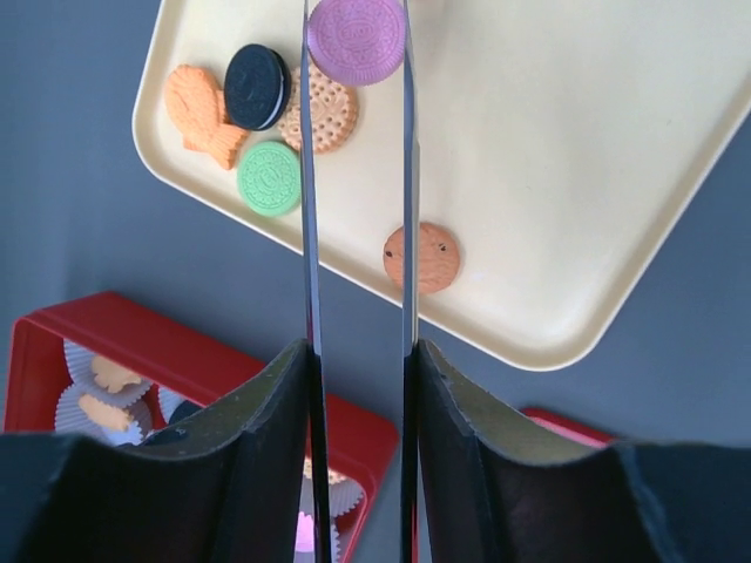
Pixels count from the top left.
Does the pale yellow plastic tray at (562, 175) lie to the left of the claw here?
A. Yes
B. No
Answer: B. No
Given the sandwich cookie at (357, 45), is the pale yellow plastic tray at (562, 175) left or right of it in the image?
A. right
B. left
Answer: A. right
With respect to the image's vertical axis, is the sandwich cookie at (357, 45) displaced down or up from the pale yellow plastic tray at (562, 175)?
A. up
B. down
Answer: A. up
